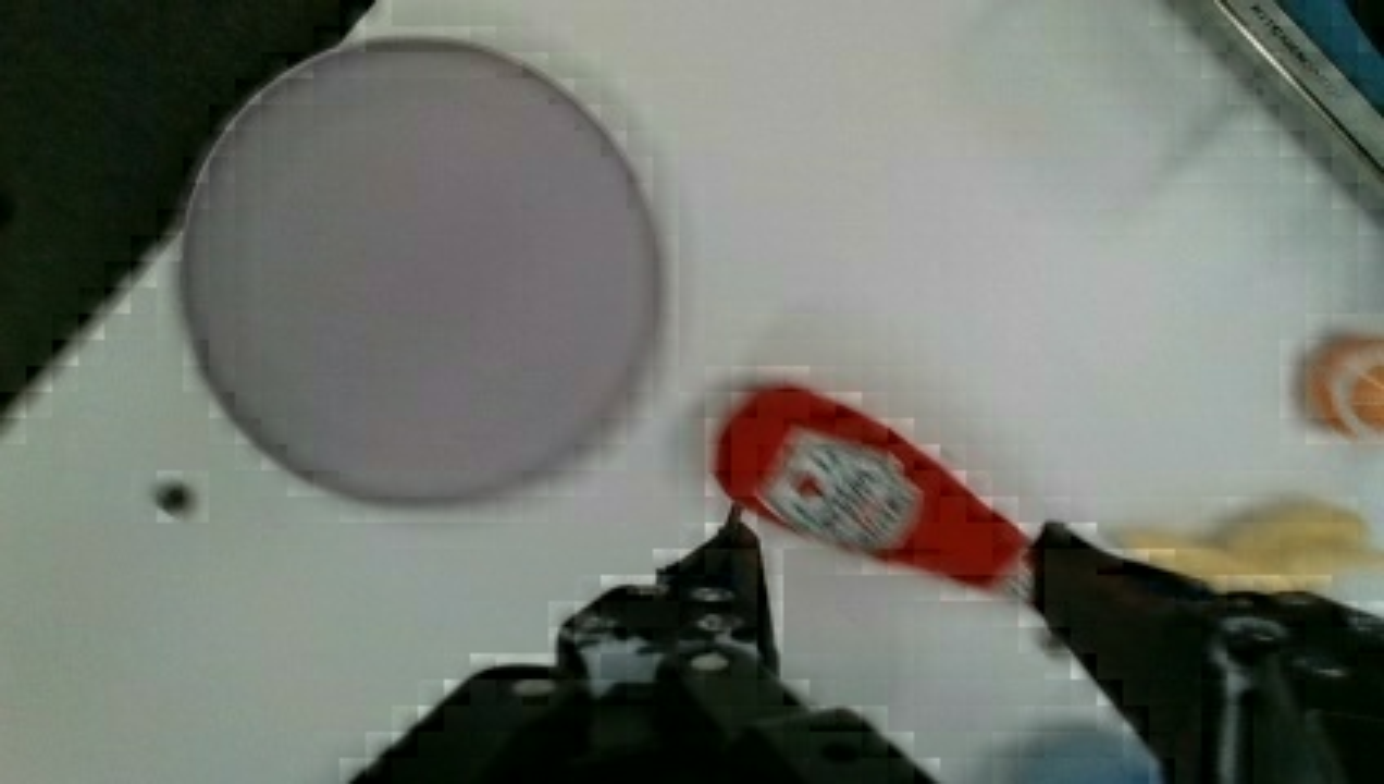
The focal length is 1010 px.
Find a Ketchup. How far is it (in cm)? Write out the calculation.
Position in the image: (866, 491)
Endpoints: (726, 422), (1015, 567)
Size in pixels = √((1015 - 726)² + (567 - 422)²) = 323 px
Real size ≈ 16.4 cm
Distance = focal length · real size / size in pixels = 1010 · 16.4 / 323 = 51.3 cm
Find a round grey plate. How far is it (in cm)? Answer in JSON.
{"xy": [422, 272], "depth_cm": 50.1}
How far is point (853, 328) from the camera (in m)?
0.54
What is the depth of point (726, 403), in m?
0.54
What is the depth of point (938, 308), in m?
0.54
